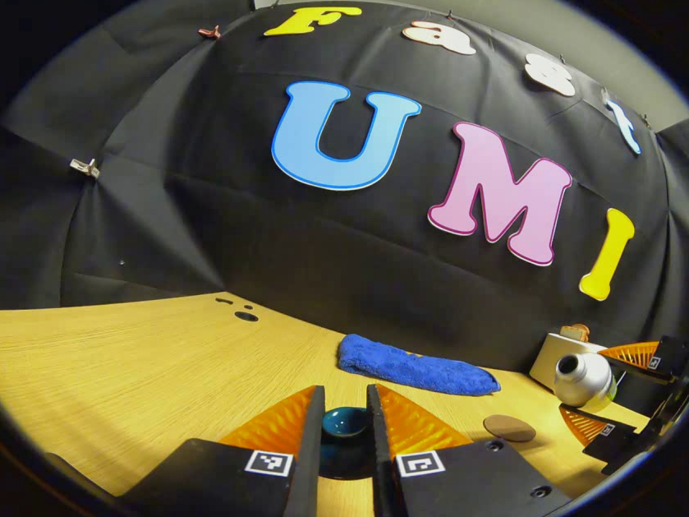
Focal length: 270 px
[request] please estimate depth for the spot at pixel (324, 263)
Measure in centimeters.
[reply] roughly 59.6 centimeters
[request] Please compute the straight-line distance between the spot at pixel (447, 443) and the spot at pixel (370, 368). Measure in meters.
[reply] roughly 0.348 meters
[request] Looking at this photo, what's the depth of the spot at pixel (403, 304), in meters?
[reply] roughly 0.581 meters
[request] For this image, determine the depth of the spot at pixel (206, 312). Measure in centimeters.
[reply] roughly 46.1 centimeters
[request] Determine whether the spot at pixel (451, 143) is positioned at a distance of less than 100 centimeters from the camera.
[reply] yes
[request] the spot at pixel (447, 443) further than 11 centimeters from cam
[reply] no
